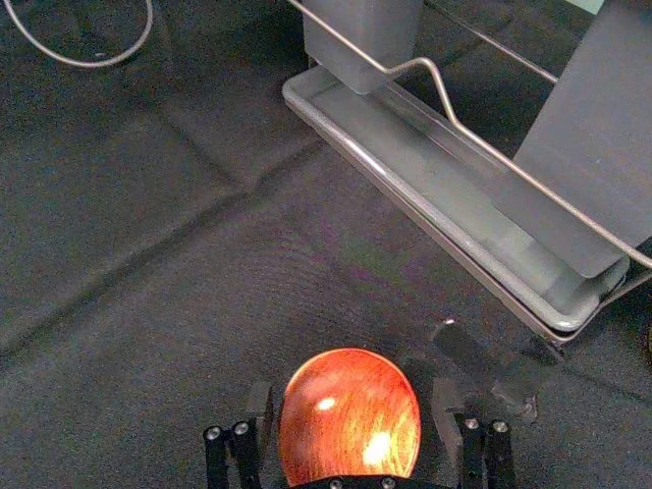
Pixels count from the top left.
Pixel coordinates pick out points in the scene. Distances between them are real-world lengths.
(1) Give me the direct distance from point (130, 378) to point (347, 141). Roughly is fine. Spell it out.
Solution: nineteen centimetres
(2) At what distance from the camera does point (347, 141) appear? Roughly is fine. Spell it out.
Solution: twenty-six centimetres
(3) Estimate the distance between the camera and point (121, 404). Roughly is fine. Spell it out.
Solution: twenty centimetres
